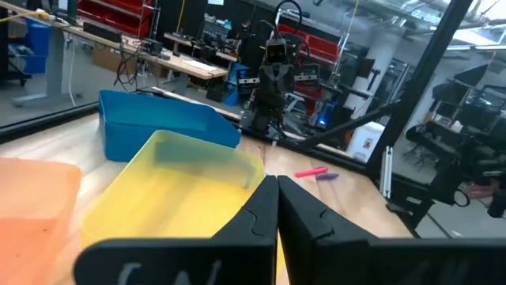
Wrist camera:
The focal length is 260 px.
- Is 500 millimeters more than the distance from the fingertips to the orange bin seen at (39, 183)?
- Yep
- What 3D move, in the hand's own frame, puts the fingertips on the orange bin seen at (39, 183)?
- Left 237 millimeters, down 73 millimeters, forward 139 millimeters
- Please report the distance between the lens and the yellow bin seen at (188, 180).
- 438 millimeters
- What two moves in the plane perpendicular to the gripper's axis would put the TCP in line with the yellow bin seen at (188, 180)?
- Left 125 millimeters, down 152 millimeters
